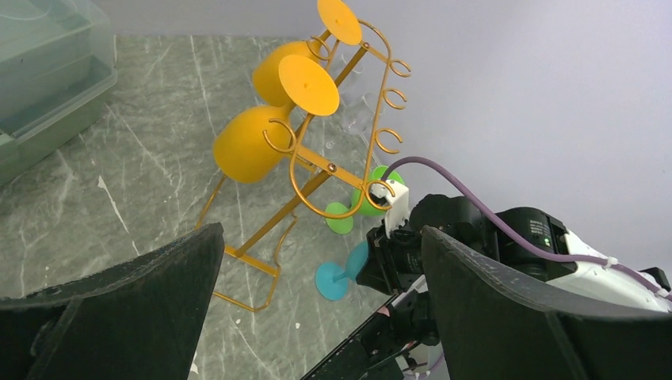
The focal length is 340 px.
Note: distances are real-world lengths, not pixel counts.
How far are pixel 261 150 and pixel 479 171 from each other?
57.4 centimetres

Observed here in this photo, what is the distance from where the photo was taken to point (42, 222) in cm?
45.4

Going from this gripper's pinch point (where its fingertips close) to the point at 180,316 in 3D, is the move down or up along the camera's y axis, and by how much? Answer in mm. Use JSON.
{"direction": "down", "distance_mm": 22}

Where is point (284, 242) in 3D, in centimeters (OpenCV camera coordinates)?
(-9.7, 9.6, 65.0)

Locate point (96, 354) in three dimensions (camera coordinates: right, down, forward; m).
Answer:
(-0.050, 0.034, 0.071)

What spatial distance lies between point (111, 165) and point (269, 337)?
37.3cm

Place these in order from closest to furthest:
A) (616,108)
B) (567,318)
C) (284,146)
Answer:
(567,318) < (284,146) < (616,108)

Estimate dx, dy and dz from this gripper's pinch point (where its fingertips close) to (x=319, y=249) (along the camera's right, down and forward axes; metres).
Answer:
(-0.025, 0.098, 0.539)

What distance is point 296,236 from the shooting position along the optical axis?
2.202 feet

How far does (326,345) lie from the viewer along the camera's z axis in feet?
2.002

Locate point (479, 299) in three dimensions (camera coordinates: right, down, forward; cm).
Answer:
(3.8, 2.8, 9.0)

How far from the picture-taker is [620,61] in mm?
581

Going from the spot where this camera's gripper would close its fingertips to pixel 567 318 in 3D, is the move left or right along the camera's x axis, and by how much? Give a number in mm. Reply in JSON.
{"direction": "right", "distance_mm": 45}

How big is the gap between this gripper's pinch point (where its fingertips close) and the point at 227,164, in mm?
312

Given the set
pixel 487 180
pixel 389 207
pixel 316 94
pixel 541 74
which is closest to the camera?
pixel 316 94

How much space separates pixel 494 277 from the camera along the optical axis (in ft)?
0.290

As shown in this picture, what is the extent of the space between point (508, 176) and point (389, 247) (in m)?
0.447

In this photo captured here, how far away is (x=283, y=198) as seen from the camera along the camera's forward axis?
69.3cm

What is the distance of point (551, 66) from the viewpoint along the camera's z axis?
0.646 metres

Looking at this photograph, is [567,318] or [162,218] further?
[162,218]

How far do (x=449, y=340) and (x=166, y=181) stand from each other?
1.851 ft

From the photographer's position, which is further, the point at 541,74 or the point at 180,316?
the point at 541,74

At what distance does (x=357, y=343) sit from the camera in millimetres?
644

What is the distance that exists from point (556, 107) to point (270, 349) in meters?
0.688

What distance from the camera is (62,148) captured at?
1.652 ft

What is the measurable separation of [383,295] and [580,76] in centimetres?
56.6

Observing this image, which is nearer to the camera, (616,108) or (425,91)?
(616,108)
